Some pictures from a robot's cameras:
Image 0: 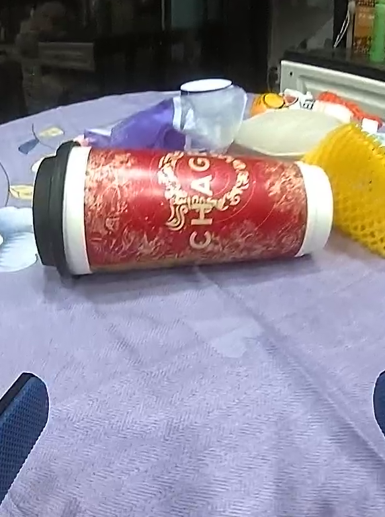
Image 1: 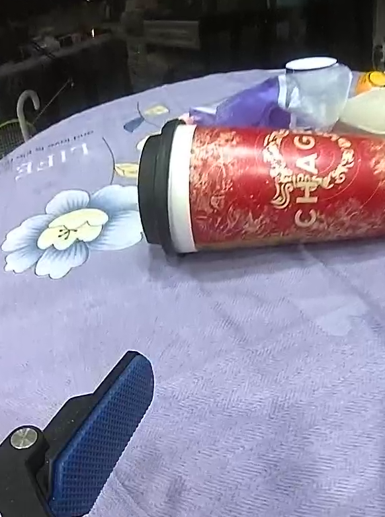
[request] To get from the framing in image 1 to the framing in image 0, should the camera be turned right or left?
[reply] right
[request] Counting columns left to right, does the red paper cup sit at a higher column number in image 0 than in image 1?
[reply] no
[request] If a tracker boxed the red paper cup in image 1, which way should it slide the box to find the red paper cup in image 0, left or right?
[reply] left
